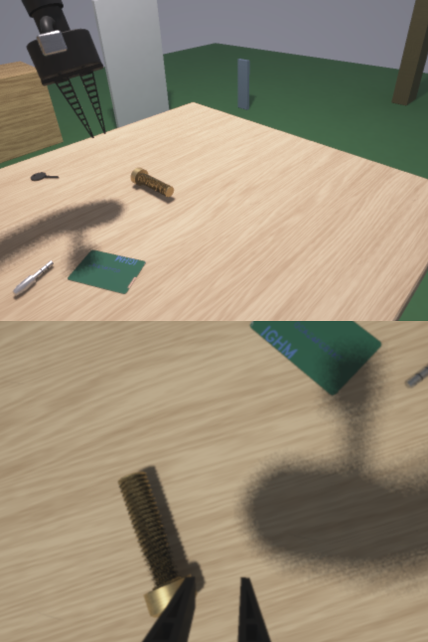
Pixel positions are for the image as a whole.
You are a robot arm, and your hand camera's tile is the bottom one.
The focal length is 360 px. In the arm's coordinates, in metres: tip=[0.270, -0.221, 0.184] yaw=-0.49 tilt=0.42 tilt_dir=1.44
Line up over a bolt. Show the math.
Bolt: pixel (150, 541)
Going straight down, the gripper lands at: (258, 555)
Error right in the image: about -0.066 m
Error up in the image: about 0.009 m
Image right, in the arm's axes = (cos(yaw), sin(yaw)) = (cos(-0.49), sin(-0.49)) = (0.882, -0.471)
Image up, in the arm's axes = (-sin(yaw), cos(yaw)) = (0.471, 0.882)
Move = error right * image right + error up * image up = -0.066 * (0.882, -0.471) + 0.009 * (0.471, 0.882) = (-0.054, 0.039) m
Goal = tip + move = (0.270, -0.221) + (-0.054, 0.039) = (0.216, -0.182) m
Distance to move = sqrt((-0.054)^2 + 0.039^2) = 0.067 m
Lined up already (within 0.02 m)? 0.067 >= 0.02, so no
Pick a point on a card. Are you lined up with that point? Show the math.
Card: pixel (315, 336)
Going straight down, the gripper lands at: (258, 555)
Error right in the image: about 0.039 m
Error up in the image: about 0.158 m
Image right, in the arm's axes = (cos(yaw), sin(yaw)) = (cos(-0.49), sin(-0.49)) = (0.882, -0.471)
Image up, in the arm's axes = (-sin(yaw), cos(yaw)) = (0.471, 0.882)
Move = error right * image right + error up * image up = 0.039 * (0.882, -0.471) + 0.158 * (0.471, 0.882) = (0.109, 0.121) m
Goal = tip + move = (0.270, -0.221) + (0.109, 0.121) = (0.379, -0.100) m
Distance to move = sqrt(0.109^2 + 0.121^2) = 0.163 m
Lined up (within 0.02 m)? 0.163 >= 0.02, so no
